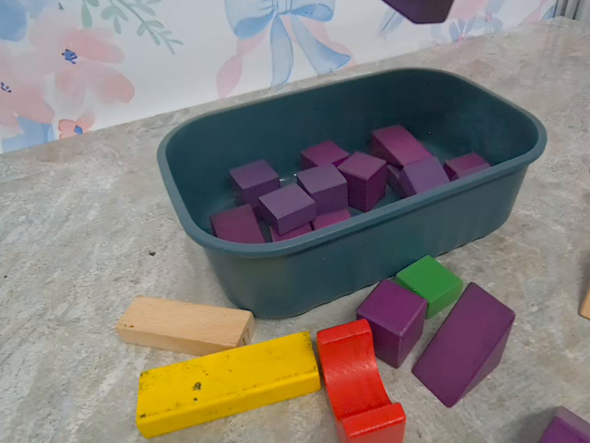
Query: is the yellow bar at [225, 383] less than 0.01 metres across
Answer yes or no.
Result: no
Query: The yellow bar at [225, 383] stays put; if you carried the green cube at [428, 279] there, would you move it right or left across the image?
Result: left
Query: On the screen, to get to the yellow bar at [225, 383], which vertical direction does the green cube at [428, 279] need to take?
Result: down
